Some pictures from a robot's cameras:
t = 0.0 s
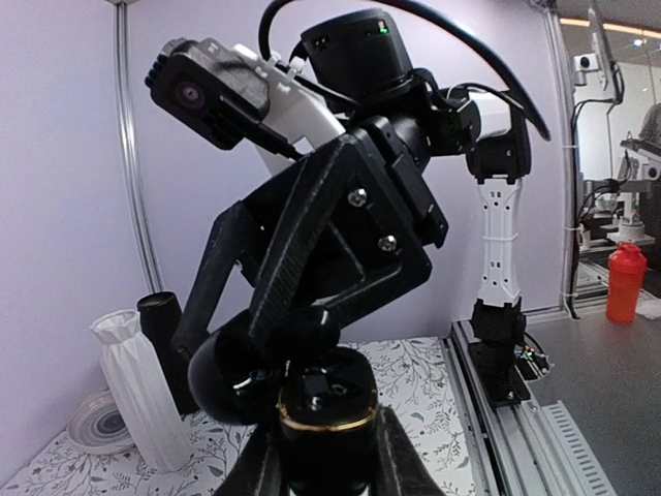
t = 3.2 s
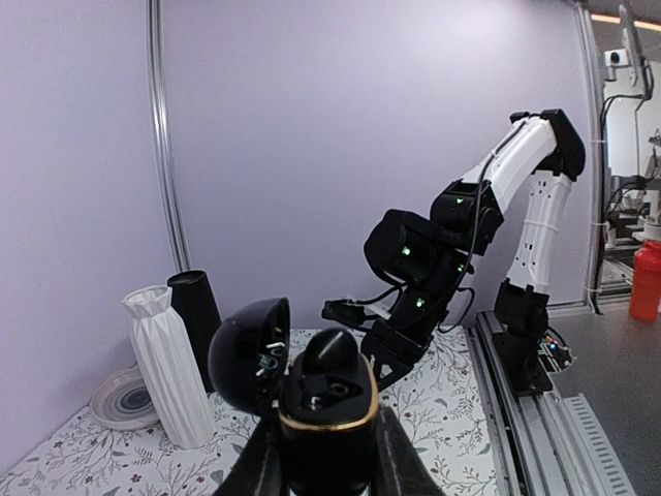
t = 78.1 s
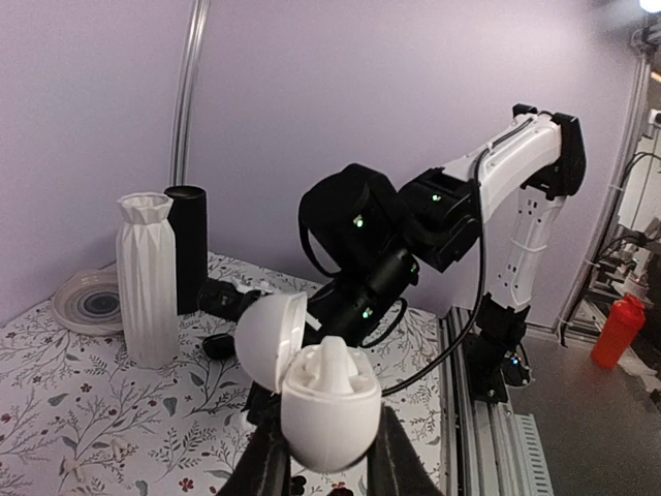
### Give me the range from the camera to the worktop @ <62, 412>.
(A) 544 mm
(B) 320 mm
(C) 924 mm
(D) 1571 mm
B

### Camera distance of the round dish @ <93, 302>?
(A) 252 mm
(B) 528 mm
B

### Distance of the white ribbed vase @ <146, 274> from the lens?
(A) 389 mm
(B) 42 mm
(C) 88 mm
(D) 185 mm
A

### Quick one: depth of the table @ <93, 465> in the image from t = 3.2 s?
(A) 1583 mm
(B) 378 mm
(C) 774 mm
B

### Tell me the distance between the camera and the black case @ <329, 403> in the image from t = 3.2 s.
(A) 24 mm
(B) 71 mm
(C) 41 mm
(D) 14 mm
B

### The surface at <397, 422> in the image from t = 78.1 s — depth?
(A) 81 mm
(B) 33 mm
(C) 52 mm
A

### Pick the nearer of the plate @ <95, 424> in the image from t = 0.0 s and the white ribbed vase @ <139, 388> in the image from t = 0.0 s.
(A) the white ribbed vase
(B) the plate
A

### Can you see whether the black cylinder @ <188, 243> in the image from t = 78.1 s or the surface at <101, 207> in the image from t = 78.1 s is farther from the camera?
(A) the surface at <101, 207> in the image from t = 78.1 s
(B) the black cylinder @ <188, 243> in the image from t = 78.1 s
A

